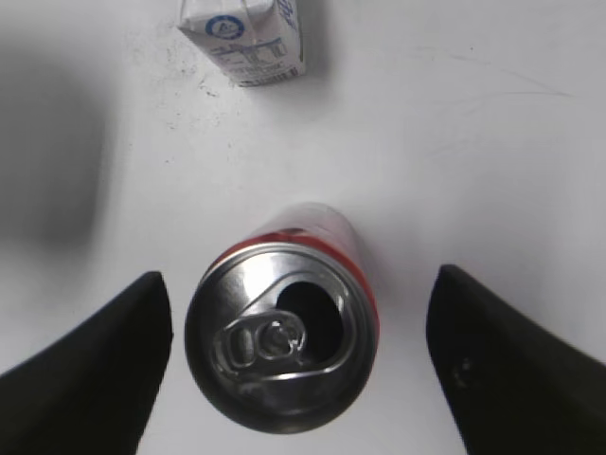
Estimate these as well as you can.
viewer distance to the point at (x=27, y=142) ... 11 inches
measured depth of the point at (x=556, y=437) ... 3 inches
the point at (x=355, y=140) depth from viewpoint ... 10 inches
